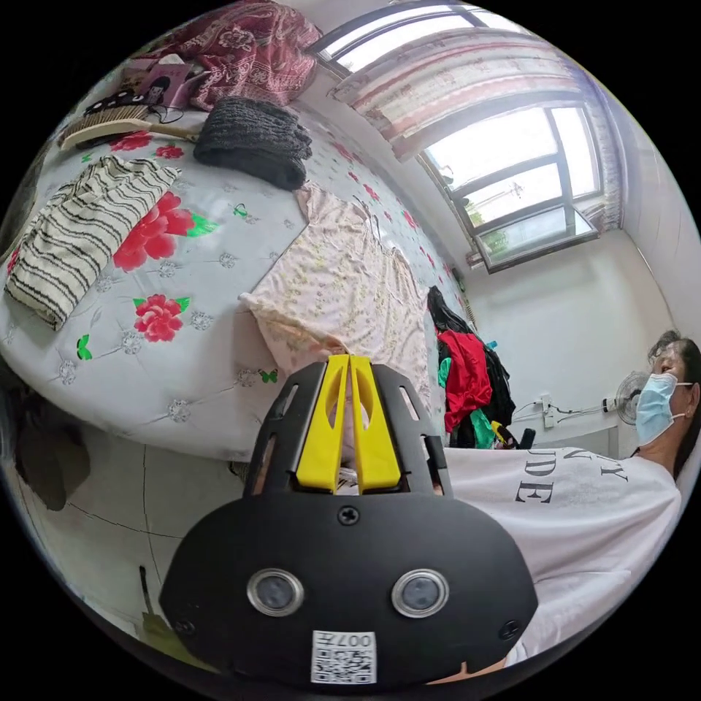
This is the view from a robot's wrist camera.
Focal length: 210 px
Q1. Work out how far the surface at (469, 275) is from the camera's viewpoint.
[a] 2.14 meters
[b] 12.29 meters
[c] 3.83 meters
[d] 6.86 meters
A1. a

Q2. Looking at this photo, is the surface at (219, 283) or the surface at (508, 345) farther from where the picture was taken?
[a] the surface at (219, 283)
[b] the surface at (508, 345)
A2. b

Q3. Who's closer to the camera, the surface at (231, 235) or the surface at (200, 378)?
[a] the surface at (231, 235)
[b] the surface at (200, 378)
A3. b

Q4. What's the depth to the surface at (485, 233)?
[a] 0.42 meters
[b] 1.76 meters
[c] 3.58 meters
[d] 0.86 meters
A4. b

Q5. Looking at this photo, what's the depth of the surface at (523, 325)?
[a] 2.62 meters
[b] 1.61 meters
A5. b

